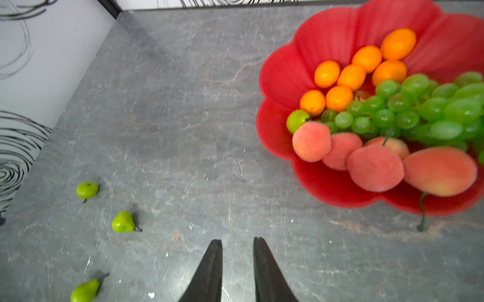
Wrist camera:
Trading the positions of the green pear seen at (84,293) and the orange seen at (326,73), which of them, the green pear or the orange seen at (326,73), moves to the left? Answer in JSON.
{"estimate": "the orange"}
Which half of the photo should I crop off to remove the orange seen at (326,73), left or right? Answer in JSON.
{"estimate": "right"}
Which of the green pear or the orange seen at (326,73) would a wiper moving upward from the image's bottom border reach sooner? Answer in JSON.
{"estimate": "the green pear"}
